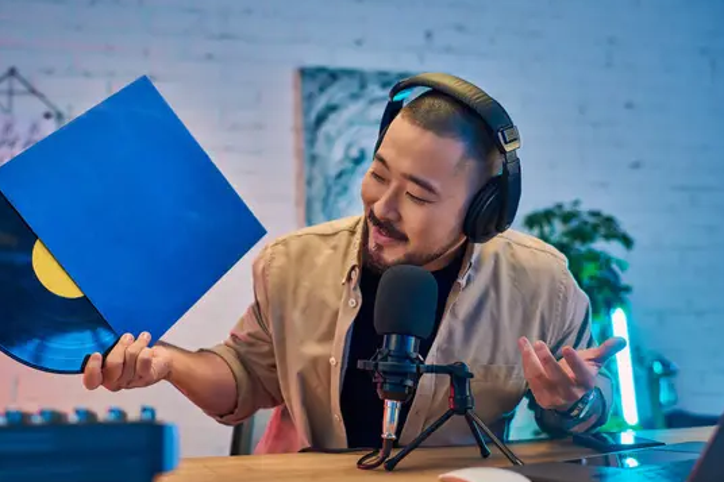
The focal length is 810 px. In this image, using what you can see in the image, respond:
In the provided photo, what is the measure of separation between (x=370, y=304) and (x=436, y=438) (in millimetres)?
271

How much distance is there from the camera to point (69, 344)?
1.17 metres

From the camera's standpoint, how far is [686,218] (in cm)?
377

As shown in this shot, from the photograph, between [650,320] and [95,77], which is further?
[650,320]

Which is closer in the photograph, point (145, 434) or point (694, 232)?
point (145, 434)

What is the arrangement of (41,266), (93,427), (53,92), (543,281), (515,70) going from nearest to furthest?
(93,427) → (41,266) → (543,281) → (53,92) → (515,70)

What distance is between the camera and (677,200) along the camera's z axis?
3767mm

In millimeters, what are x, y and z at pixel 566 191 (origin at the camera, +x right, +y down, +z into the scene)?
(905, -221, 3619)

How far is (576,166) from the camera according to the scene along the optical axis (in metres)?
3.65

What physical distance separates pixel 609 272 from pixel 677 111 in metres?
1.12

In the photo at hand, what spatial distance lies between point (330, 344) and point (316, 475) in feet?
1.62

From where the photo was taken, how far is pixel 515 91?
360 centimetres

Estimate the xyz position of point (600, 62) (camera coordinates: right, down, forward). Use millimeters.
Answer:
(1089, -815, 3740)

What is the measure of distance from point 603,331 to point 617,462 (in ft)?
7.27

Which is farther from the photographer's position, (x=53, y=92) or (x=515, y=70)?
(x=515, y=70)

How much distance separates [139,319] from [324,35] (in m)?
2.37

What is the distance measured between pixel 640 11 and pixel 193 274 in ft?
10.5

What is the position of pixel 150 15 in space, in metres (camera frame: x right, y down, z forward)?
(-0.83, -0.88, 3.16)

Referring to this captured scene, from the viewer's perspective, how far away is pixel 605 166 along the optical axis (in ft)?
12.1

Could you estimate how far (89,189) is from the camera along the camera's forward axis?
1.19 m

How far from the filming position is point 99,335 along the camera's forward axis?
1188 mm

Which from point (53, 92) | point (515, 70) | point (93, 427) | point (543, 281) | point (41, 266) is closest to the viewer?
point (93, 427)

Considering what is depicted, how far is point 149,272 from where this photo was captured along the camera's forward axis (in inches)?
48.2
